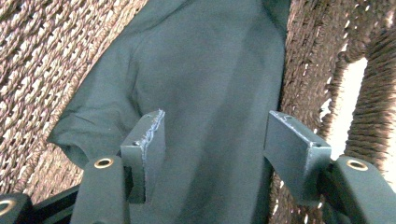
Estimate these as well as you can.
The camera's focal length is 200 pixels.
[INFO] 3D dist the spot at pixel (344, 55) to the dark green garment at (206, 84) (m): 0.109
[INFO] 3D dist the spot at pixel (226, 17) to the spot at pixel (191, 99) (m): 0.080
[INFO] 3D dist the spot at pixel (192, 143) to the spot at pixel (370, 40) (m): 0.142
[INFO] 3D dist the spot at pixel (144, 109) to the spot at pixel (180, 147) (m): 0.043
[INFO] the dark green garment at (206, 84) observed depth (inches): 6.9
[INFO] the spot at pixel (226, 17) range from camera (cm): 18.0
